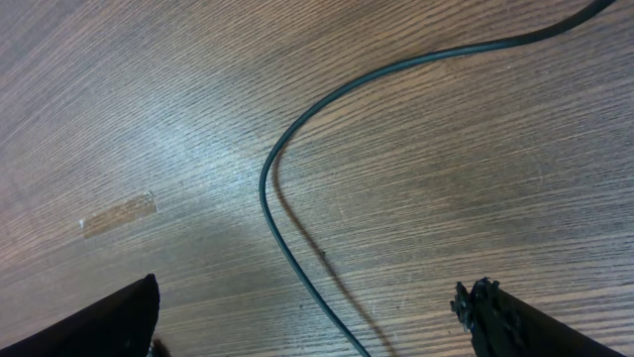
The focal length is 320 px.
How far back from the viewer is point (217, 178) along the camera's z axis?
219mm

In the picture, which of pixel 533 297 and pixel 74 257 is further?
pixel 74 257

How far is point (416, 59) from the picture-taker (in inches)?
6.49

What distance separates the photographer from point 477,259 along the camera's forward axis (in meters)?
0.17

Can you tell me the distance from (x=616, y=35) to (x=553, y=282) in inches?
4.62

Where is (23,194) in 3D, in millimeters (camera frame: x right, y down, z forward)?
(-268, 16, 293)

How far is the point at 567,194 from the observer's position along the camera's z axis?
0.504 ft

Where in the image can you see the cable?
[264, 188]

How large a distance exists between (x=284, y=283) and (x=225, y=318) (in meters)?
0.06

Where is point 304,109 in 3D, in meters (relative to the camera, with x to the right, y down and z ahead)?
(-0.006, -0.040, 0.190)

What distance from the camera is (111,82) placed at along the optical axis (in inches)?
9.33

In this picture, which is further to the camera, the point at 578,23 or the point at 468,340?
the point at 468,340

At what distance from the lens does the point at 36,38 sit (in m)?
0.26

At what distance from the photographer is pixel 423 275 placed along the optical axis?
183 mm

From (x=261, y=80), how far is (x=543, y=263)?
18.4 centimetres

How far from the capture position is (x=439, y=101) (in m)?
0.17

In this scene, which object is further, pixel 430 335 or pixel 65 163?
pixel 65 163

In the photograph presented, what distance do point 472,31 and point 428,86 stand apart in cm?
3.2
